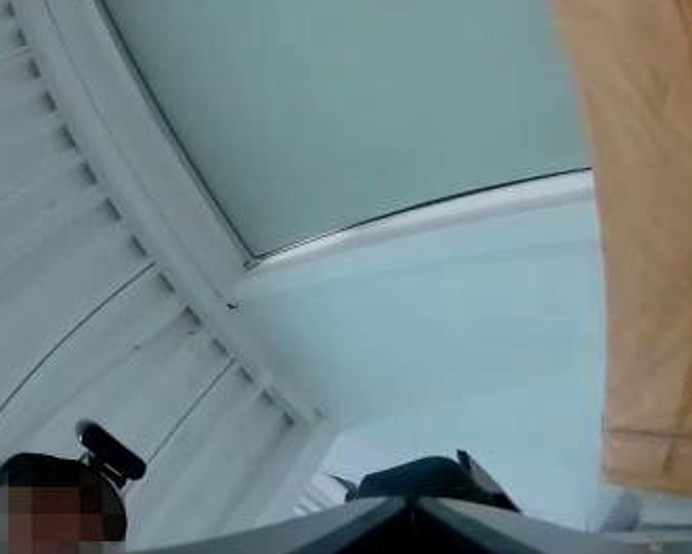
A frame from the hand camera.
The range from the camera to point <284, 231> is 143.0 centimeters.
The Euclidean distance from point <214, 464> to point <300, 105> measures 187.6 centimeters.
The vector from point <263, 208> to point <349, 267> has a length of 59.8 centimeters.
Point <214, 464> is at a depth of 165.0 centimeters.
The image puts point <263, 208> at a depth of 143.5 centimeters.
